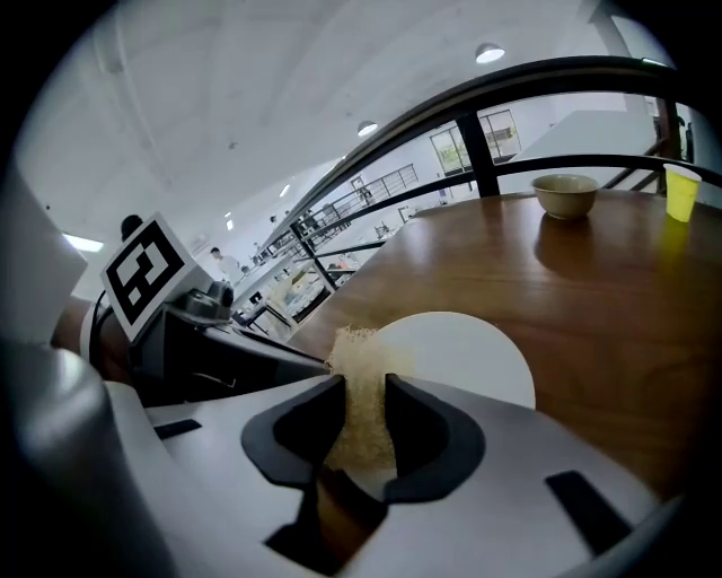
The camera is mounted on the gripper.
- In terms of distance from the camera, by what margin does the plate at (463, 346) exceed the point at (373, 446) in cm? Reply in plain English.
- 4 cm.
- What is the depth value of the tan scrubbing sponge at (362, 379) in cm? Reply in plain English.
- 11 cm, roughly.
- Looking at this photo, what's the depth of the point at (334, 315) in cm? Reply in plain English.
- The depth is 29 cm.
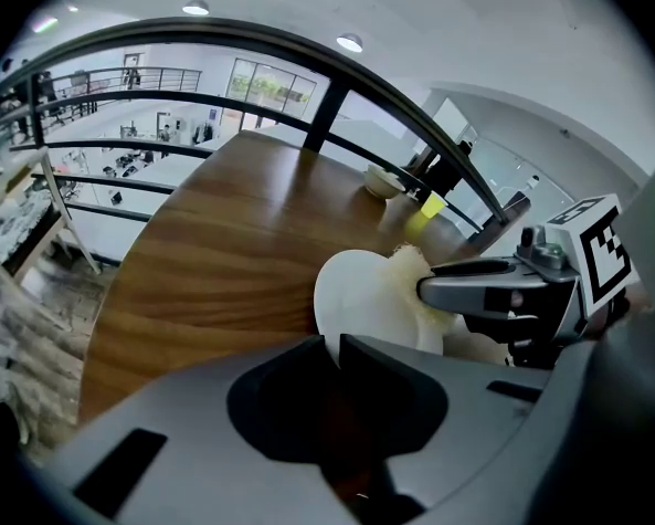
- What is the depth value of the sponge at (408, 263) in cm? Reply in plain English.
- 16 cm, roughly.
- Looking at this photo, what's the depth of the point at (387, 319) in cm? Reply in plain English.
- The depth is 15 cm.
